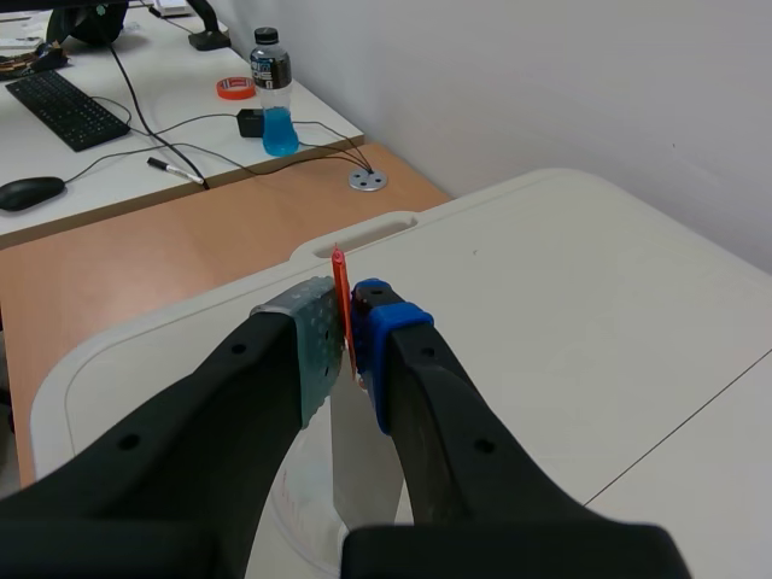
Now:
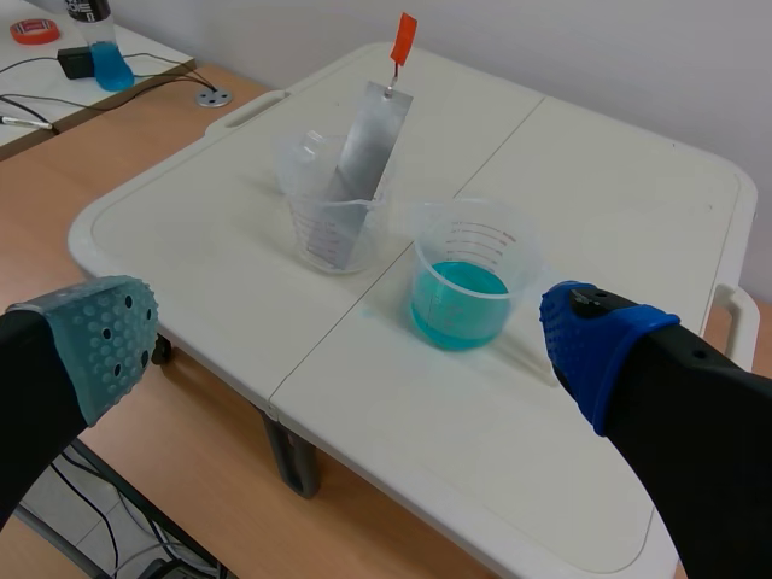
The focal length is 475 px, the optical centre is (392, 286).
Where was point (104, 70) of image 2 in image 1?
[272, 134]
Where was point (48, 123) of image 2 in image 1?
[201, 178]
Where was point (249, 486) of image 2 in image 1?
out of view
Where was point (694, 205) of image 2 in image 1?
out of view
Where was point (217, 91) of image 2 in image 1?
[373, 173]
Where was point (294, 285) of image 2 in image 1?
out of view
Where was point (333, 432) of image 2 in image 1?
out of view
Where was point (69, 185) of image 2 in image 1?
[188, 247]
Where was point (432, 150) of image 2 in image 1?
[594, 367]
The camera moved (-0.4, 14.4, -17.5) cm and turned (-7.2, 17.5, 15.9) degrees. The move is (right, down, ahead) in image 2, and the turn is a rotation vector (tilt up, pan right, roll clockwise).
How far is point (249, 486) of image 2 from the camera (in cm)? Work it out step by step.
In image 1: out of view, so can't triangulate
Depth by eye: about 51.0 cm
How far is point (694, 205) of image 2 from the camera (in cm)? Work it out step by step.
In image 1: out of view, so can't triangulate
Depth by eye: about 51.5 cm
